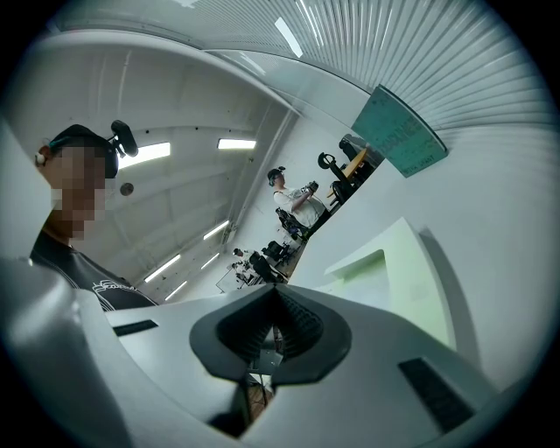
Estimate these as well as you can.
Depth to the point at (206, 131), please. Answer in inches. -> around 104.0 inches
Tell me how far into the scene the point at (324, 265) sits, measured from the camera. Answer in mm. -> around 544 millimetres
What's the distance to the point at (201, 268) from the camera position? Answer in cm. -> around 601.2 centimetres
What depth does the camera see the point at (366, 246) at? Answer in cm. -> around 26.1 centimetres
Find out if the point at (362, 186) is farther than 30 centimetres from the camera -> yes
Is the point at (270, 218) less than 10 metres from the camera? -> yes
